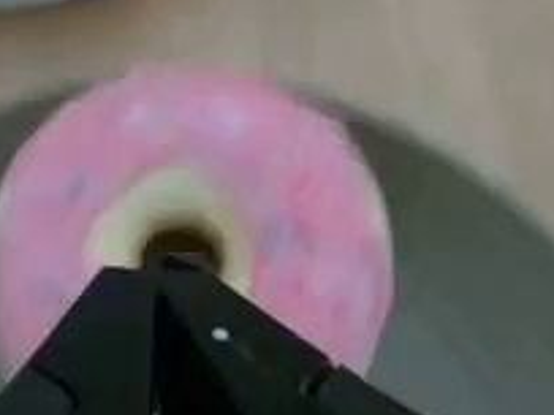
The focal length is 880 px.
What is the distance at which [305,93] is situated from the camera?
0.23 m

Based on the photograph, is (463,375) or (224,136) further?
(463,375)

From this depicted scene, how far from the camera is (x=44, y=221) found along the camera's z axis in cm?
16.8

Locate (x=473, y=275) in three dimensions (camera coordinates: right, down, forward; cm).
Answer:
(4.1, 1.4, 21.0)

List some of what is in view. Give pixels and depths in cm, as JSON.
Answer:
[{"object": "grey plate", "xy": [525, 364], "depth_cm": 20.6}, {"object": "pink donut", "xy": [183, 231], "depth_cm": 17.4}]

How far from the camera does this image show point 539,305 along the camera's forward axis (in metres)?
0.21

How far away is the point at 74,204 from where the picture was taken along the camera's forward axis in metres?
0.17

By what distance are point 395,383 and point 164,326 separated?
0.12m

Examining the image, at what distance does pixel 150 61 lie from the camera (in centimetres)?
23.0

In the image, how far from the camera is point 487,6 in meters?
0.26

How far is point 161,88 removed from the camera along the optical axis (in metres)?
0.18

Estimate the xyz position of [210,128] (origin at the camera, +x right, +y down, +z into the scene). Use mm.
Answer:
(-14, -16, 182)

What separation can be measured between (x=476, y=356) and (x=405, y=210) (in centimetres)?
3.4

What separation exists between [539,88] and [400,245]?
68 mm

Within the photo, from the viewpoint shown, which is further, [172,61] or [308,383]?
[172,61]

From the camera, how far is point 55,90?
22.0 centimetres

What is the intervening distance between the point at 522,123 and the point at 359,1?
52mm

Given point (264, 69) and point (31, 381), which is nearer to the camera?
point (31, 381)
